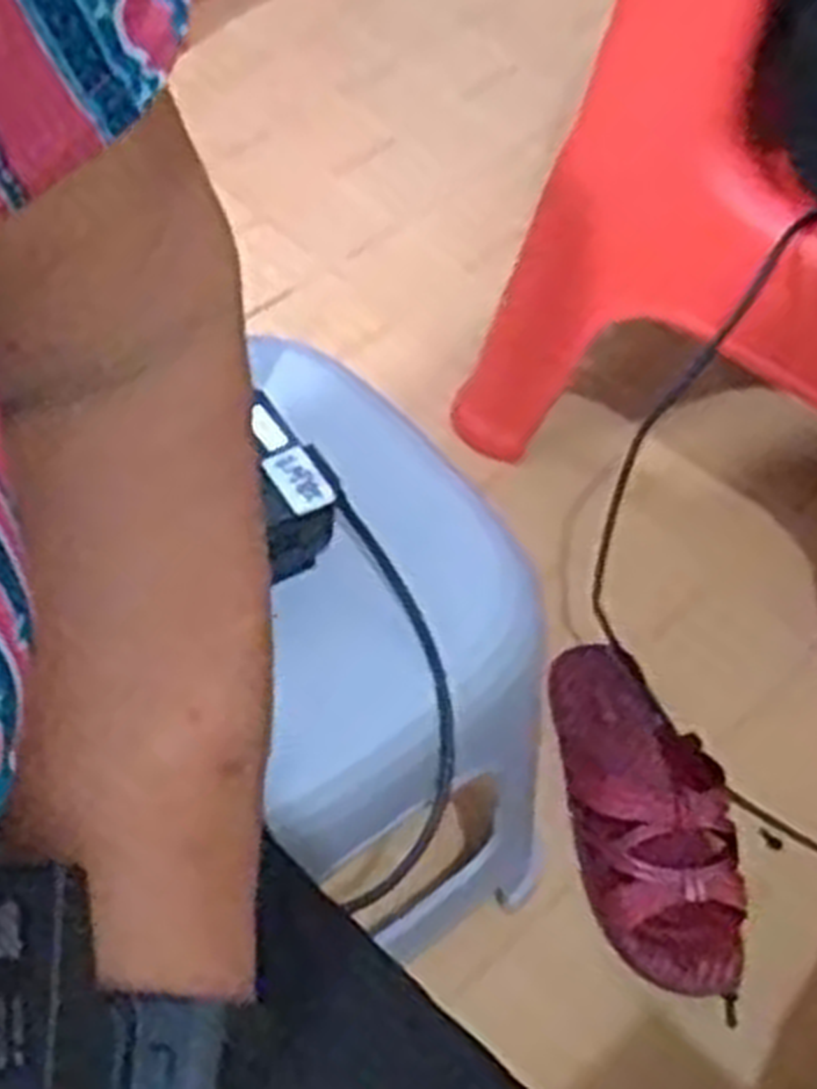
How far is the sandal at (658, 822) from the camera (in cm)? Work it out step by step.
Edge pixels: (617, 647), (688, 996)
Actual span: about 22.9 cm
Span in pixels = sqrt((688 - 617)^2 + (996 - 647)^2) = 356 px
Focal length: about 1360 px
Depth = focal length * actual span / span in pixels = 1360 * 22.9 / 356 = 87.5 cm
